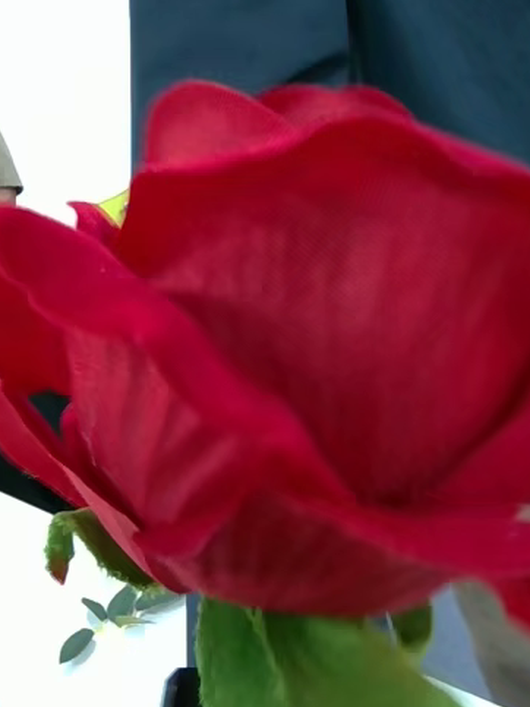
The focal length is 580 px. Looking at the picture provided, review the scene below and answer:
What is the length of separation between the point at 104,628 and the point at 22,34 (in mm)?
2357

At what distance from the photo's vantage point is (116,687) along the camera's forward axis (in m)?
0.520

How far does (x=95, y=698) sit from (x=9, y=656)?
5.45 inches

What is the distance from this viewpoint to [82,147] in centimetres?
246.9

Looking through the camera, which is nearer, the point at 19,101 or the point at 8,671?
the point at 8,671

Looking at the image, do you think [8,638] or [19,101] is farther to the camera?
[19,101]

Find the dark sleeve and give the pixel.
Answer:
(369, 15)

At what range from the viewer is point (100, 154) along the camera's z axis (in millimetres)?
2533

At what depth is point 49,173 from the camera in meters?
2.372

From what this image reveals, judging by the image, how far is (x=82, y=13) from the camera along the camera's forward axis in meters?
2.401

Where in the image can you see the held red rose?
[314,353]

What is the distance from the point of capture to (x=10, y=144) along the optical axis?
2.237 meters

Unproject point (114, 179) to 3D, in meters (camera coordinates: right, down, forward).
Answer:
(-0.674, -0.779, 2.606)

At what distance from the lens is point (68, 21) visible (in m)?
2.357

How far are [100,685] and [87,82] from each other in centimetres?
248.1

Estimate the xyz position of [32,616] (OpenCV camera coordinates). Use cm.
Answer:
(-26.9, 30.6, 62.9)

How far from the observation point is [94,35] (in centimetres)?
244.8

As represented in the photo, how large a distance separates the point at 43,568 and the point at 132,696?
0.845ft
